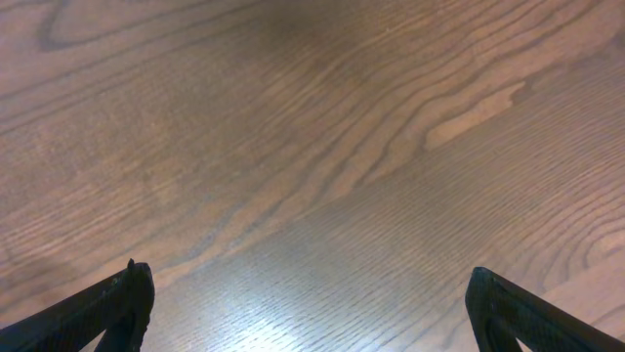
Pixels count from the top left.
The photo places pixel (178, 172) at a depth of 298 millimetres.
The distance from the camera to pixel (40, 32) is 296 millimetres.
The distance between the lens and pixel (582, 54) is 321 millimetres.
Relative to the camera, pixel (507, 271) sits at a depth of 311 millimetres.
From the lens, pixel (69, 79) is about 296 millimetres away.
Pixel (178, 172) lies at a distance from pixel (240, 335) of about 165 millimetres.
